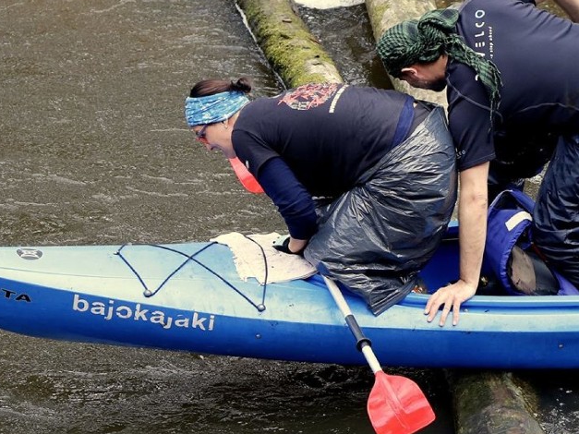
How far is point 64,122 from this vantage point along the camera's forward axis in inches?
482

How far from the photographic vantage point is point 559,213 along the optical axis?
7697 millimetres

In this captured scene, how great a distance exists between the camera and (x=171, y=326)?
24.4 feet

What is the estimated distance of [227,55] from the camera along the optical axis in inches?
540

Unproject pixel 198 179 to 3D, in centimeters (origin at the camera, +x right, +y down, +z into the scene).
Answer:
(-52, -21, 1118)

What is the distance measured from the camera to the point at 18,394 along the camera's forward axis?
26.7 ft

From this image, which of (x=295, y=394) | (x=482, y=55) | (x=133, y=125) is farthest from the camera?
(x=133, y=125)

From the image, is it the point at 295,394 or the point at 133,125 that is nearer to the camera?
the point at 295,394

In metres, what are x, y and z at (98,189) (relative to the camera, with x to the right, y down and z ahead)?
(-1.08, -0.15, 11.02)

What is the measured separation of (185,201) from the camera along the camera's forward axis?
426 inches

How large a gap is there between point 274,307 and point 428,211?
0.75 m

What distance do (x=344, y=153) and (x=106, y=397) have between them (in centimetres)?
181

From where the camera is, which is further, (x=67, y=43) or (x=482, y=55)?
(x=67, y=43)

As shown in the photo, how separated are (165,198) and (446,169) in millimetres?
4007

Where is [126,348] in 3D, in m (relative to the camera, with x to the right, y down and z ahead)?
(-0.73, 0.59, 8.76)

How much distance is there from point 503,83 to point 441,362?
1239mm

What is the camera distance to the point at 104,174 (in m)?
11.3

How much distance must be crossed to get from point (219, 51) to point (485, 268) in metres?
6.00

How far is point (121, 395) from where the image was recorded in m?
8.19

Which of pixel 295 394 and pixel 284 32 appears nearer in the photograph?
pixel 295 394

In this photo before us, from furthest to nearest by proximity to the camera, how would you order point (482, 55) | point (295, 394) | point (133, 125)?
point (133, 125)
point (295, 394)
point (482, 55)

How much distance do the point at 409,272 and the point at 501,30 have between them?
3.56 feet

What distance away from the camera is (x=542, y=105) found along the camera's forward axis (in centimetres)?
716
